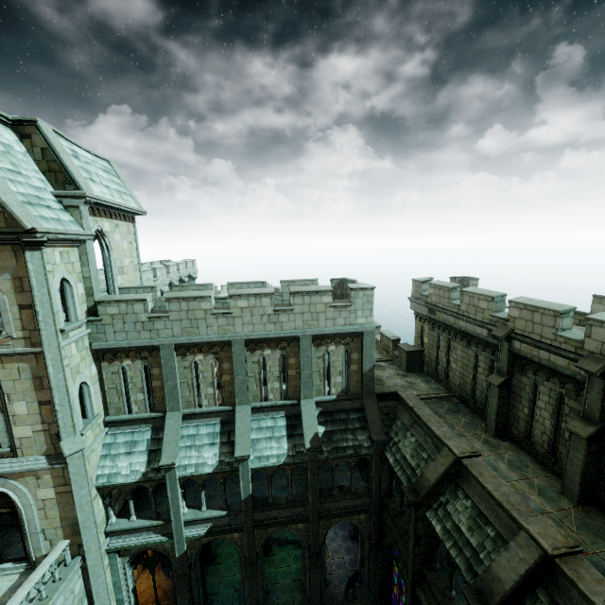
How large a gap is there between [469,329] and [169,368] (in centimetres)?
1438

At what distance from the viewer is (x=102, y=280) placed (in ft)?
69.7

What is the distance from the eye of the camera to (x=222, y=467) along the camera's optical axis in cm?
1393

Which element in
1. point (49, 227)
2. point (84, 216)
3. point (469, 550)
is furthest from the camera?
point (84, 216)

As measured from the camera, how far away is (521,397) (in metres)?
12.2

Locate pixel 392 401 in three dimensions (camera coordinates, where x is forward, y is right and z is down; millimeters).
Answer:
(16234, 4845, 5302)

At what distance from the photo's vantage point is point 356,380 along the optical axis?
15.7 m

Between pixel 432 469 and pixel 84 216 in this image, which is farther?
pixel 84 216

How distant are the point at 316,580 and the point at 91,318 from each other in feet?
55.2

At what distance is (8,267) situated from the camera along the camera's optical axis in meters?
10.3

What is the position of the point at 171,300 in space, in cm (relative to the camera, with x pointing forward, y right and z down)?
(1345, -582, -11)

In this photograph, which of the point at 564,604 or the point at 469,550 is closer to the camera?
the point at 564,604

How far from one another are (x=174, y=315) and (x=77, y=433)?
18.9 feet

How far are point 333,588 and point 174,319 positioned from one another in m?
16.9

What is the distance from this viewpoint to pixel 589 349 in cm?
931

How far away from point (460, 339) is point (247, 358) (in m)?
11.0

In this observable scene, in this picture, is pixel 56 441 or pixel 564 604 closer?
pixel 564 604

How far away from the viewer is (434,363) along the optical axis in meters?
18.4

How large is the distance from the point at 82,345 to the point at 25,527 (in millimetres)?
7107

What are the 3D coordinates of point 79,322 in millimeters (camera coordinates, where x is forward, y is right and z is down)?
(12422, -9142, 835)

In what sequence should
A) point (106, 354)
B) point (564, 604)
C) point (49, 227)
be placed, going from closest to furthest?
1. point (564, 604)
2. point (49, 227)
3. point (106, 354)

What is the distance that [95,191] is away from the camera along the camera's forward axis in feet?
44.4

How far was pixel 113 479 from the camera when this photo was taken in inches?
525
